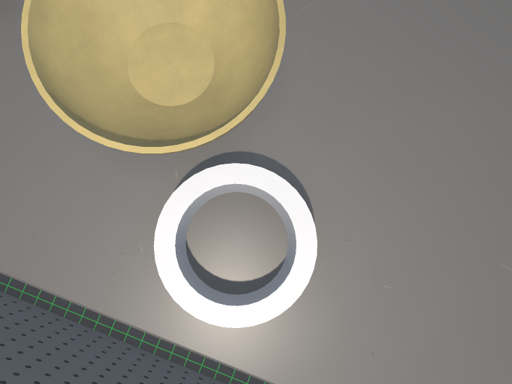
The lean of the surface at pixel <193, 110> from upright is 53 degrees.
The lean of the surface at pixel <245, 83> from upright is 41 degrees.
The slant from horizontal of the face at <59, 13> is 60 degrees.
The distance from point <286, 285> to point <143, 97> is 18 centimeters.
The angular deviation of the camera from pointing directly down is 7 degrees.
